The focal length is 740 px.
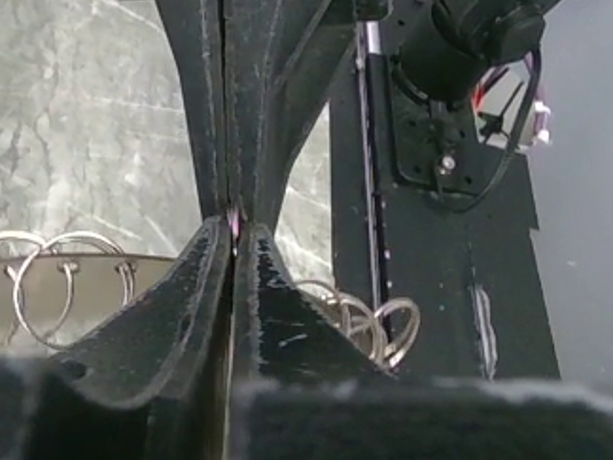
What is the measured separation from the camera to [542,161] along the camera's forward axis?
22.66 inches

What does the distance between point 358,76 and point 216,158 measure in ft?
1.396

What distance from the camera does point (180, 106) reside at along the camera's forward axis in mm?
482

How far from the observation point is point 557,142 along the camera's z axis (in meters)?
0.593

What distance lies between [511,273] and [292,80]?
0.367 meters

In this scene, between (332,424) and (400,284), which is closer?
(332,424)

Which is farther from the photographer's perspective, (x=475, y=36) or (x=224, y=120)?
(x=475, y=36)

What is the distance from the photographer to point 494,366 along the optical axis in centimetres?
47.0

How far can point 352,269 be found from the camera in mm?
474

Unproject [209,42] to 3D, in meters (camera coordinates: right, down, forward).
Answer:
(-0.020, -0.038, 0.145)

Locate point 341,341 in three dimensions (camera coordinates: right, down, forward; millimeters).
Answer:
(4, 13, 89)

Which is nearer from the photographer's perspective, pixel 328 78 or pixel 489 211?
pixel 328 78

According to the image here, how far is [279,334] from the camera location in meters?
0.091

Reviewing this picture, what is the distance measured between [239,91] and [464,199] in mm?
398

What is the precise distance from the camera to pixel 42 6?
48.0cm

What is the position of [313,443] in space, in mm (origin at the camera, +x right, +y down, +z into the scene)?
(0, 9, 33)

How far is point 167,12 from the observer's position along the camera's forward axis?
0.476 ft

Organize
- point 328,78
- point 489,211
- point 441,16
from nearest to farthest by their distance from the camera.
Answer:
point 328,78
point 441,16
point 489,211

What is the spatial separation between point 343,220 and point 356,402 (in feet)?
1.501

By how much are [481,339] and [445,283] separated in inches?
1.62

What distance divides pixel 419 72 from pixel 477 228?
120 mm

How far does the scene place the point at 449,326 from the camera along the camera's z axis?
1.556 feet

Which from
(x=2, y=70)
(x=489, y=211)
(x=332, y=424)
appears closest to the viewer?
(x=332, y=424)
